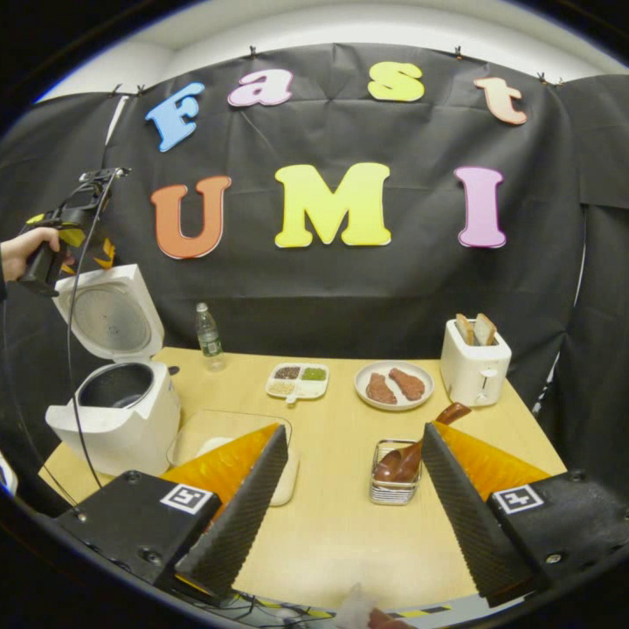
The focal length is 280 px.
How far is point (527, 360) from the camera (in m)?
0.94
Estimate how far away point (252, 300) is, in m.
0.89
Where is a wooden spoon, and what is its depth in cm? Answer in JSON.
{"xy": [411, 453], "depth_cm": 35.8}
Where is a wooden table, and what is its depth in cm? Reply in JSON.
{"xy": [333, 533], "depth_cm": 30.1}
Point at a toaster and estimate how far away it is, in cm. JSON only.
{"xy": [474, 362], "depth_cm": 54.4}
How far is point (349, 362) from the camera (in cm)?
83.3
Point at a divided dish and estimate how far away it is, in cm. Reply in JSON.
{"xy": [297, 381], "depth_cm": 71.6}
